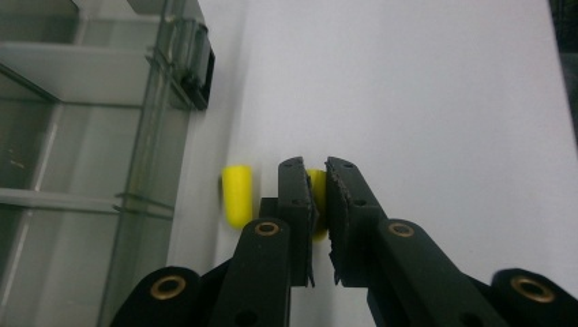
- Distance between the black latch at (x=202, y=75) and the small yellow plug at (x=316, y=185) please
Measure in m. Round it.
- Roughly 0.06 metres.
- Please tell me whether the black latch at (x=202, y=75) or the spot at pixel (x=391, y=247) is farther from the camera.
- The black latch at (x=202, y=75).
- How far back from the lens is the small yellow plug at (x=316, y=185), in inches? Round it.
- Roughly 4 inches.
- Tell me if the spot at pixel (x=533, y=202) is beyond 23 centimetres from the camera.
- No.
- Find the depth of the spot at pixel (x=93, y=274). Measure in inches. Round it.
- Roughly 5 inches.
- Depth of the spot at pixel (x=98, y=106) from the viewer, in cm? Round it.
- Roughly 14 centimetres.
